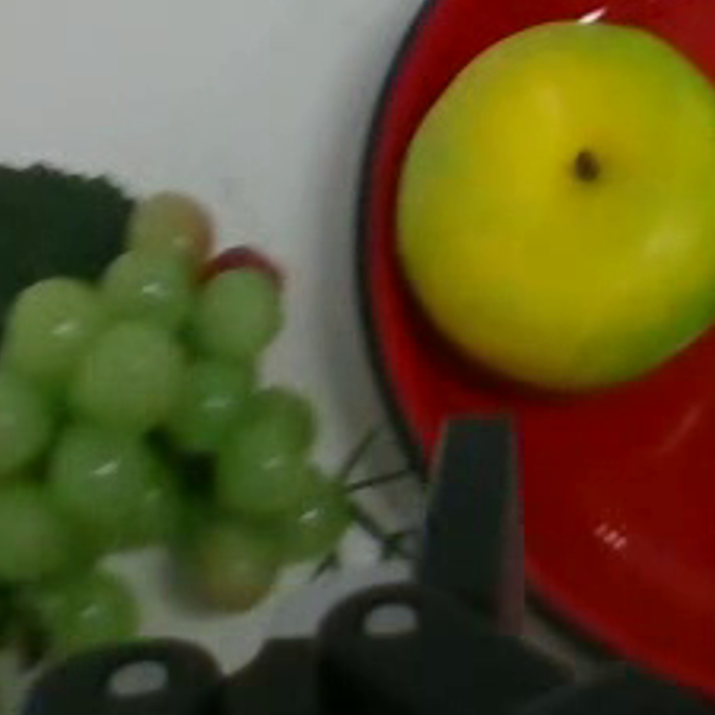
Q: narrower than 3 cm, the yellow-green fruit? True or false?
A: False.
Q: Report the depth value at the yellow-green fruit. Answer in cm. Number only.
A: 41.1
